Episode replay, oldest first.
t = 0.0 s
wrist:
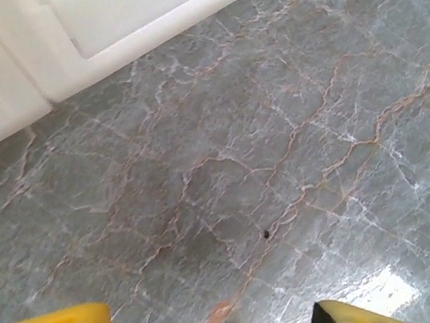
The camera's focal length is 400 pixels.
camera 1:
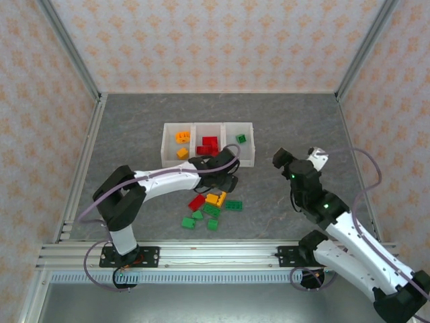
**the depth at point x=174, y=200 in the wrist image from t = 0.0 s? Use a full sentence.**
The camera's distance to point x=174, y=200 in the wrist image from t = 0.0 s comes out to 14.6 cm.

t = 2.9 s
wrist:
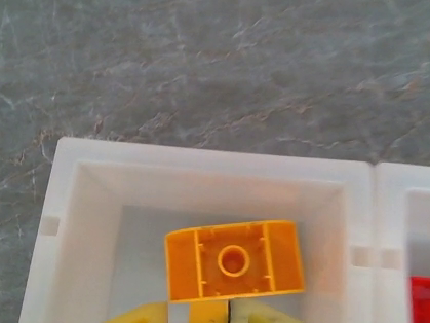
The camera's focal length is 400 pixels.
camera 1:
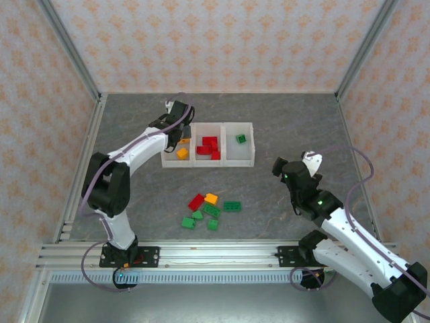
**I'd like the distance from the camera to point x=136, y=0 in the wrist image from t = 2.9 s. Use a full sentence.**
The camera depth at point x=136, y=0 in the wrist image from t = 2.9 s is 27.2 cm.

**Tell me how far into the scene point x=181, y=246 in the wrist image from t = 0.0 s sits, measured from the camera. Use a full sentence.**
The distance from the camera to point x=181, y=246 in the wrist image from t = 0.0 s is 14.6 cm.

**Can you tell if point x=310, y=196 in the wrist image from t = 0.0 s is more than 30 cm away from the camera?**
no

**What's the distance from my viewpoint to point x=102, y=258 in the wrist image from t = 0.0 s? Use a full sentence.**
Point x=102, y=258 in the wrist image from t = 0.0 s lies at roughly 14.3 cm from the camera.

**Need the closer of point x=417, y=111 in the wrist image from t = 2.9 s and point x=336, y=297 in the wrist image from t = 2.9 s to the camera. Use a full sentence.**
Of the two, point x=417, y=111 in the wrist image from t = 2.9 s and point x=336, y=297 in the wrist image from t = 2.9 s, the one nearest the camera is point x=336, y=297 in the wrist image from t = 2.9 s.

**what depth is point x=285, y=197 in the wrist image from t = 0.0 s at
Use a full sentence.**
The z-distance from the camera to point x=285, y=197 in the wrist image from t = 0.0 s is 15.0 cm.

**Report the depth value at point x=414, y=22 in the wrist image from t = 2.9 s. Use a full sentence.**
From the lens, point x=414, y=22 in the wrist image from t = 2.9 s is about 26.3 cm away.

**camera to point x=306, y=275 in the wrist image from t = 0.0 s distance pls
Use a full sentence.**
The distance from the camera to point x=306, y=275 in the wrist image from t = 0.0 s is 14.9 cm.

